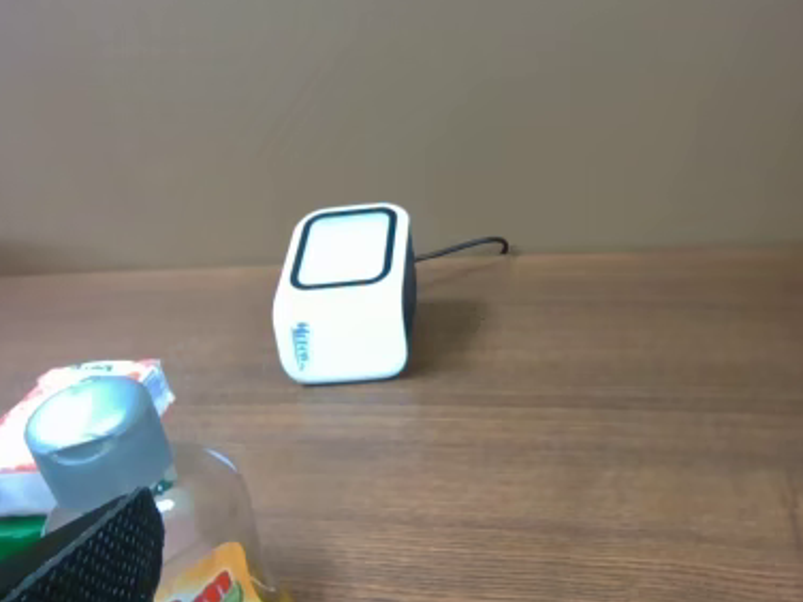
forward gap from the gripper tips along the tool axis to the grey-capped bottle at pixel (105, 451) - 0.067 m.
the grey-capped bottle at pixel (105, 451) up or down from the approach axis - Down.
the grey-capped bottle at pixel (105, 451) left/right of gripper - Left.
